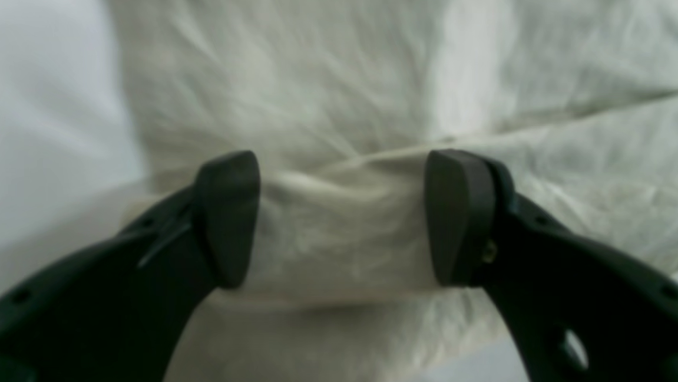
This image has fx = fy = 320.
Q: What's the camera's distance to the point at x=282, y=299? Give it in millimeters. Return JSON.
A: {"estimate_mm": 140}
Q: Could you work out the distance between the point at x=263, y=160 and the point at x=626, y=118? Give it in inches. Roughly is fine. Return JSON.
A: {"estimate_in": 6}
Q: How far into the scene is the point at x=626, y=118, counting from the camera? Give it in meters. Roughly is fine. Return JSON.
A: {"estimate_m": 0.13}
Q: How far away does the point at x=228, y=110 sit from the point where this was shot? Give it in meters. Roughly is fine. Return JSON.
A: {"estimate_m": 0.13}
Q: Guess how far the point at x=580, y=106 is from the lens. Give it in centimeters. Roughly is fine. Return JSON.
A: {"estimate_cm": 13}
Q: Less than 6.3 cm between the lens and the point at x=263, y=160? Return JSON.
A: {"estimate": false}
